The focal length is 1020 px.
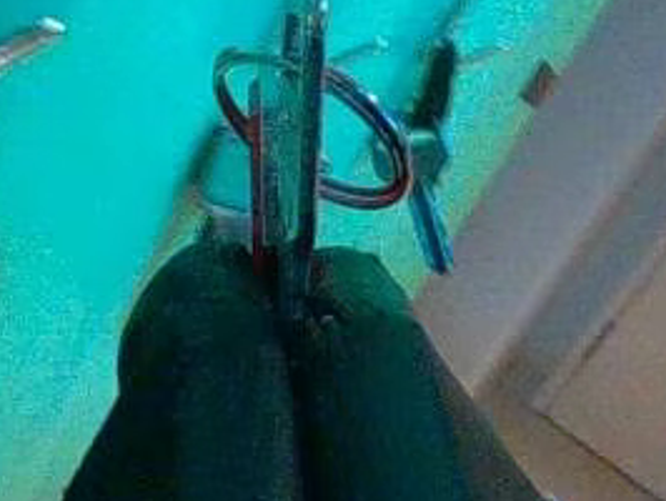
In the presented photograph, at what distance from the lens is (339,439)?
0.072m

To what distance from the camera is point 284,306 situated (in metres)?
0.088

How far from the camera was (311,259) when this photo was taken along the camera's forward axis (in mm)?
94

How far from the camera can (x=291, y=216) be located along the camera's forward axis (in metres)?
0.095

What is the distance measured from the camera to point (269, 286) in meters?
0.092

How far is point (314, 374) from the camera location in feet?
0.261

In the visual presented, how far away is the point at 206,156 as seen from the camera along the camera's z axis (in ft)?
0.606
